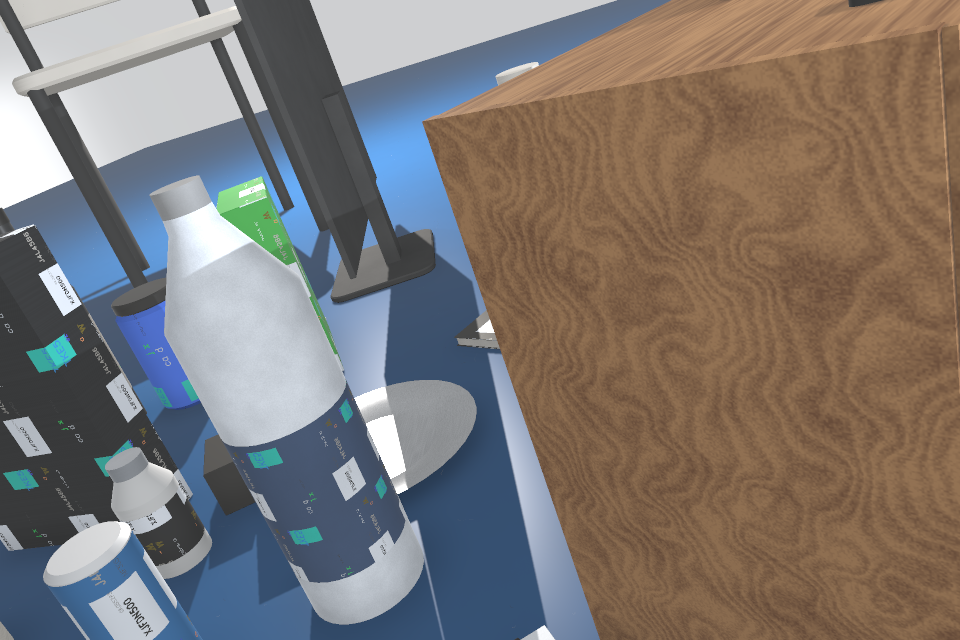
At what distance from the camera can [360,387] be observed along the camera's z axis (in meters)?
0.850

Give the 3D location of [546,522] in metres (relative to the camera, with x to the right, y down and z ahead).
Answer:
(0.049, 0.149, 0.549)

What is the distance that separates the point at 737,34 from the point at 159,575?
0.452 meters

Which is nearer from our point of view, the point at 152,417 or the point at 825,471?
the point at 825,471

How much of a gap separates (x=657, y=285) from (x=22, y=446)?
649 millimetres

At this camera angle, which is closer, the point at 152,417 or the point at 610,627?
the point at 610,627

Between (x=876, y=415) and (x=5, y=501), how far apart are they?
2.556 feet

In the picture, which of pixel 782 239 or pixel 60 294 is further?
pixel 60 294

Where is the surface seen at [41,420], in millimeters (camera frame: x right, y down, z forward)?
(-389, 89, 663)

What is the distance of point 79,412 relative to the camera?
0.648 meters

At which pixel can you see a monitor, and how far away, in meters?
[331,149], 1.050 meters

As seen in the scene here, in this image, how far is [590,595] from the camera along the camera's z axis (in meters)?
0.411

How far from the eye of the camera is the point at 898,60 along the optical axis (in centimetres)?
18.6

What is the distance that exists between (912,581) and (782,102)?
0.579 ft

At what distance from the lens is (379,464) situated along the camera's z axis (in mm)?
515

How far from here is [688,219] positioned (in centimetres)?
24.9

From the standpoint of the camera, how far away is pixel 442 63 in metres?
4.481

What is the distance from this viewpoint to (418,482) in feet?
2.030
